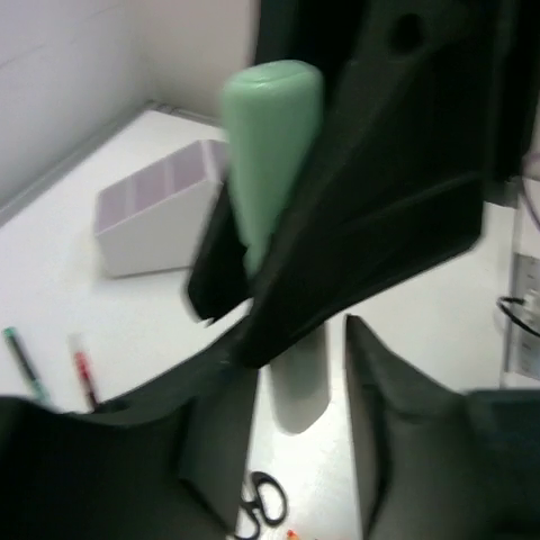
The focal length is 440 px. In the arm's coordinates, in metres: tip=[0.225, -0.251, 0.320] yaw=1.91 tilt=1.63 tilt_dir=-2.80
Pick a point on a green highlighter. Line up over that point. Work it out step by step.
Green highlighter: pixel (271, 100)
Spot straight below the gripper: (300, 323)
Gap right in the picture ~ -0.008 m
Gap up in the picture ~ -0.005 m (measured parallel to the ground, though from here the point appears above the landing spot)
Picture right, in the arm's axes = (cos(yaw), sin(yaw)) = (cos(1.91), sin(1.91)) = (-0.333, 0.943)
Picture up, in the arm's axes = (-sin(yaw), cos(yaw)) = (-0.943, -0.333)
Move = gap right * picture right + gap up * picture up = -0.008 * (-0.333, 0.943) + (-0.005) * (-0.943, -0.333) = (0.007, -0.006) m
Goal = tip + move = (0.225, -0.251) + (0.007, -0.006) = (0.232, -0.257) m
Distance to move = sqrt(0.007**2 + (-0.006)**2) = 0.009 m
Lined up to begin with (within 0.02 m)? 0.009 < 0.02, so yes
